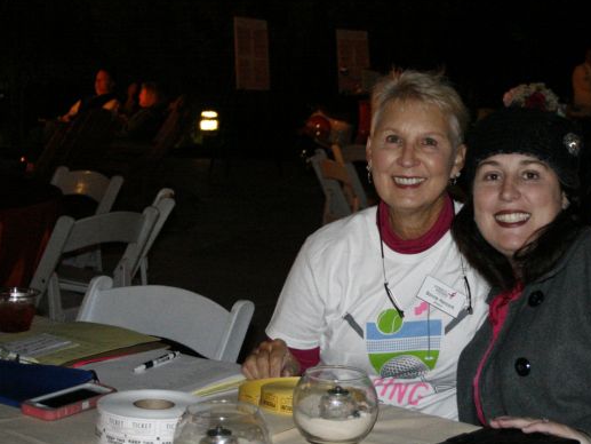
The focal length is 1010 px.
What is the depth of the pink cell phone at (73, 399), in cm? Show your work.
Edge pixels: (24, 414), (114, 389)
Actual span across the line of sight ≈ 16.6 cm
Span in pixels = √((114 - 24)² + (414 - 389)²) = 93 px
Depth = focal length · actual span / span in pixels = 1010 · 16.6 / 93 = 180.3 cm
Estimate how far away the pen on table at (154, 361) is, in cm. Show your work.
Edge pixels: (134, 372), (179, 351)
Actual span across the line of sight ≈ 10.5 cm
Span in pixels = √((179 - 134)² + (372 - 351)²) = 50 px
Depth = focal length · actual span / span in pixels = 1010 · 10.5 / 50 = 212.1 cm
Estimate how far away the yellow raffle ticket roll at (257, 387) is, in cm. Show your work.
Edge pixels: (237, 392), (294, 387)
Actual span across the line of sight ≈ 10.8 cm
Span in pixels = √((294 - 237)² + (392 - 387)²) = 57 px
Depth = focal length · actual span / span in pixels = 1010 · 10.8 / 57 = 191.4 cm
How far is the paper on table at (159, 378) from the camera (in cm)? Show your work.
Edge pixels: (82, 367), (243, 377)
Actual span across the line of sight ≈ 33.1 cm
Span in pixels = √((243 - 82)² + (377 - 367)²) = 161 px
Depth = focal length · actual span / span in pixels = 1010 · 33.1 / 161 = 207.6 cm
